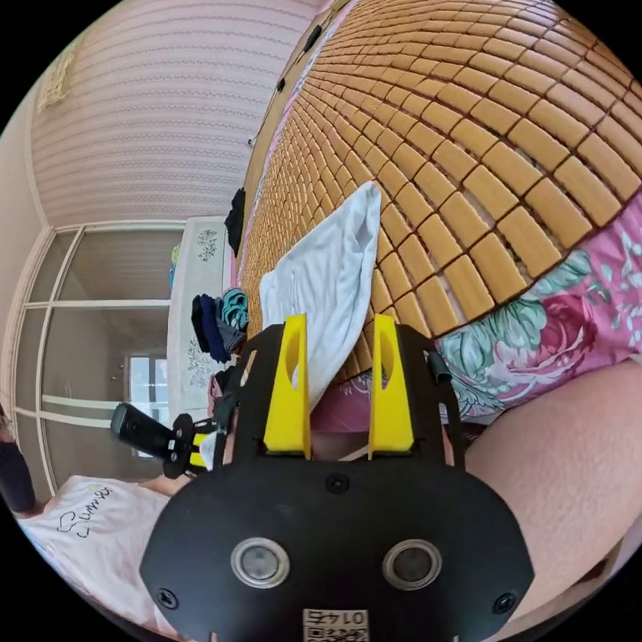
Please report the distance between the lens and the surface at (x=274, y=213). [feet] Digits only. -> 2
How far back from the lens is the surface at (x=166, y=196), in feet? Digits only. -> 5
What's the camera depth reading for the surface at (x=152, y=257), in feet? Digits only. -> 6
Give me the range from the camera to the surface at (x=166, y=353). [feet] Digits only. -> 5
Report the depth value at the surface at (x=203, y=219). [feet] Digits only. -> 6
Would the surface at (x=373, y=300) be farther from the viewpoint than the surface at (x=422, y=376)? (yes/no) -> yes
dist the surface at (x=373, y=300) to the surface at (x=203, y=219), in feet? Digits only. -> 7
